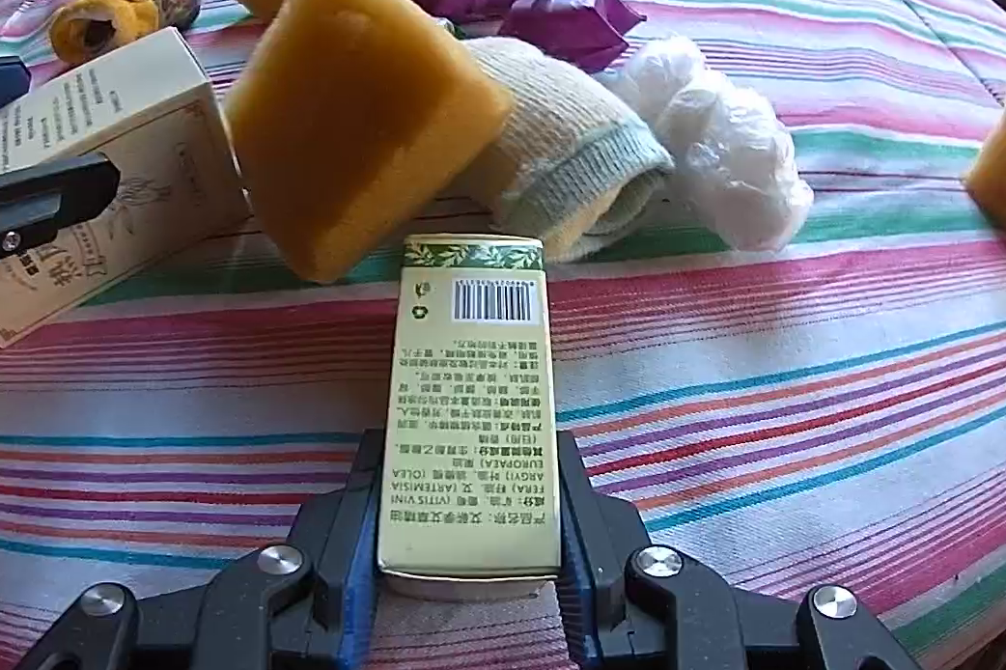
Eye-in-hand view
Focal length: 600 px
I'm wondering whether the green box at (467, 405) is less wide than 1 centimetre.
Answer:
No.
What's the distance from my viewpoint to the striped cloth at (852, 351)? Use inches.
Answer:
5.9 inches.
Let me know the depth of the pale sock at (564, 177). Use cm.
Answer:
14.1 centimetres.
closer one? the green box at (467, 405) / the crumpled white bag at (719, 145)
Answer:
The green box.
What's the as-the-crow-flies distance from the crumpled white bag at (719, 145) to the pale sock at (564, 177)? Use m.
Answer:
0.053 metres.
